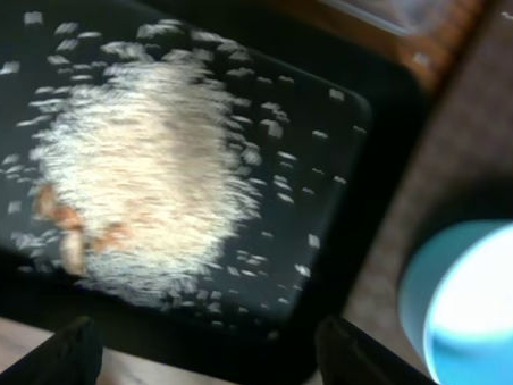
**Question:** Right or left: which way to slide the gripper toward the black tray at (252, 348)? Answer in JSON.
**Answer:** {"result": "right"}

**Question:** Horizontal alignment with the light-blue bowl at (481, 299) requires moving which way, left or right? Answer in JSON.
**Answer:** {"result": "right"}

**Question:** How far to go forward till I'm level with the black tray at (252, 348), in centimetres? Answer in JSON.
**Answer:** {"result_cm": 10}

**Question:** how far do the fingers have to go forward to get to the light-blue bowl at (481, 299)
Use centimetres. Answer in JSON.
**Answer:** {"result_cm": 12}

